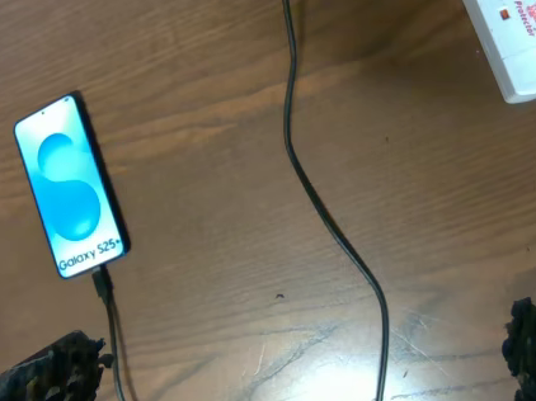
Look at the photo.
Operator: Checking: how far is the phone from my camera right now? Tell me briefly.
Robot: Roughly 36.5 centimetres.
Operator: Measure longest side of the phone. Tell me briefly.
Robot: Probably 15.2 centimetres.
Operator: Tell me the distance from the viewpoint to the plug. Tell me briefly.
Robot: Roughly 27.5 centimetres.
